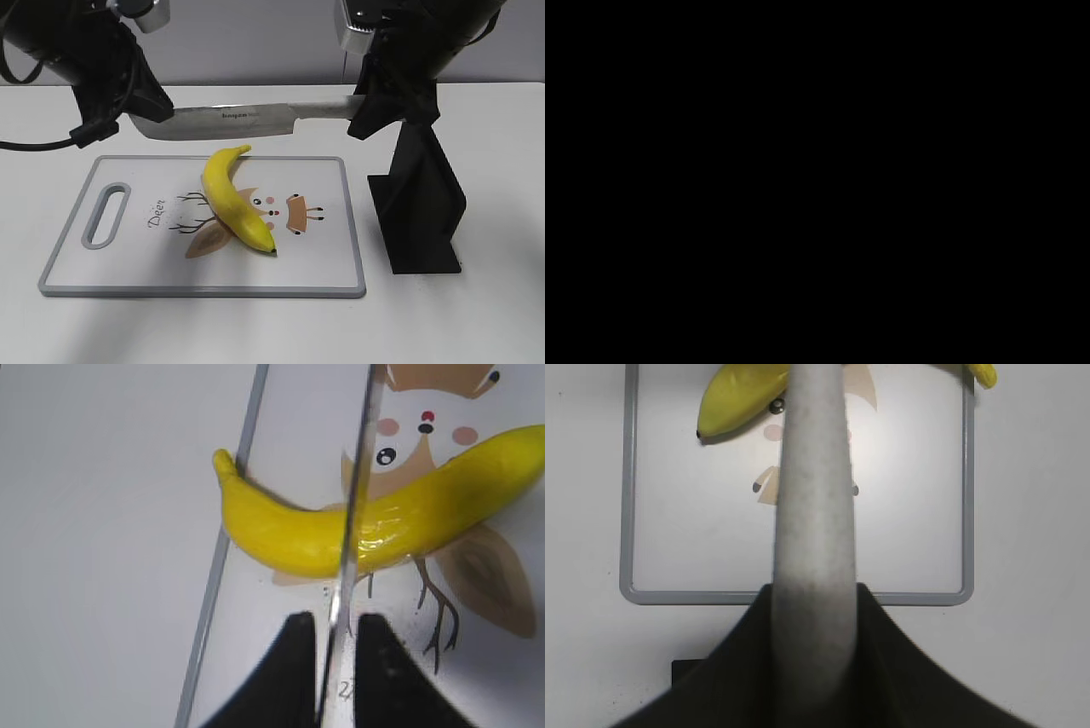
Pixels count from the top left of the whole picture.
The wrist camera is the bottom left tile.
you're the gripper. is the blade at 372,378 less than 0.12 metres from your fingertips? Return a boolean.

False

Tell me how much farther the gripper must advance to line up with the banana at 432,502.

5 inches.

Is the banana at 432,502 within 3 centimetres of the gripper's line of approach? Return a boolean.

False

